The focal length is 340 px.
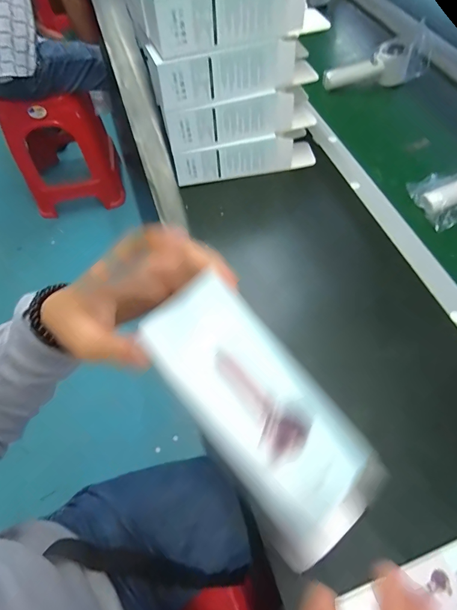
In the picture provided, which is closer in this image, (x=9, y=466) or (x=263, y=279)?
(x=9, y=466)

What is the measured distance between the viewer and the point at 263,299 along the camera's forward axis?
886mm

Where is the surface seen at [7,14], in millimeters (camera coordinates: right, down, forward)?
(-624, -821, 966)

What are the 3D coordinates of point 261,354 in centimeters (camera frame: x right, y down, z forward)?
(2.1, 3.1, 21.1)

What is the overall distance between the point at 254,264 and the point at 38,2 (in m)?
2.311

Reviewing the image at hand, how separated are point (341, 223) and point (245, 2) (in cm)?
48.4

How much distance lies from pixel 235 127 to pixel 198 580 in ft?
2.017

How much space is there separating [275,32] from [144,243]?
410 millimetres

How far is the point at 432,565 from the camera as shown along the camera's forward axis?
11.89 inches

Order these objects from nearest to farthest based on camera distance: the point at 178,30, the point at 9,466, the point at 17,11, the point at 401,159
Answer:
1. the point at 178,30
2. the point at 9,466
3. the point at 401,159
4. the point at 17,11

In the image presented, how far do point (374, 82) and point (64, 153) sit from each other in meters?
1.592

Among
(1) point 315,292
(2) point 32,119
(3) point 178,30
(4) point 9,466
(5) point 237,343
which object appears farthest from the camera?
(2) point 32,119

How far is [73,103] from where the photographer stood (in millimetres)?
1283

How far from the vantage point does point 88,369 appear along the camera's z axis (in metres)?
0.527

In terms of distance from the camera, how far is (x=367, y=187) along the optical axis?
548 mm

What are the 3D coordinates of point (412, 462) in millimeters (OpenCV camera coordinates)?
(205, 175, 381)

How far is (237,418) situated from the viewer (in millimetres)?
205

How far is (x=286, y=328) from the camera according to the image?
0.872m

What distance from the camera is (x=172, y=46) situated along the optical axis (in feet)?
1.333

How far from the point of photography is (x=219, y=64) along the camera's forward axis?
441 mm

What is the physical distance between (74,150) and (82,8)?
0.660 m

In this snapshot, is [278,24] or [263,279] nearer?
[278,24]

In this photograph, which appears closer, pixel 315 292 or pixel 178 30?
pixel 178 30
